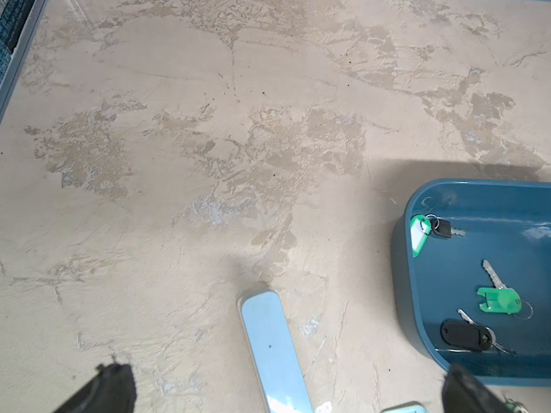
Holding the green tag seen at [422, 227] still, which way must the gripper be shifted, left or right as the camera sees it, to end up at the green tag seen at [422, 227]?
Right

Panning which way, left or right, would be sensible if you want the green tag seen at [422, 227] centred in the shot?
Right

